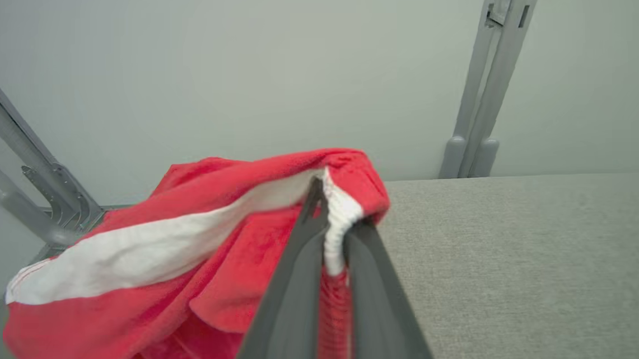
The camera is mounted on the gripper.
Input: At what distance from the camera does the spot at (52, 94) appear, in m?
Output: I'd estimate 0.582 m.
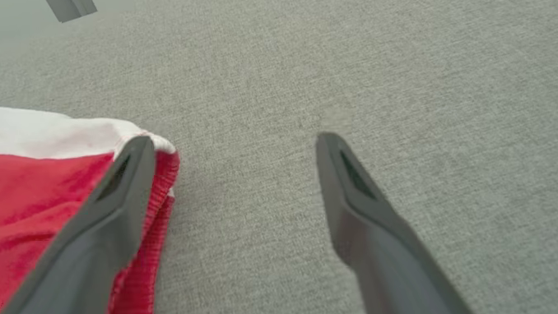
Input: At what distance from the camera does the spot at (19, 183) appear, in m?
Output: I'd estimate 0.199 m.
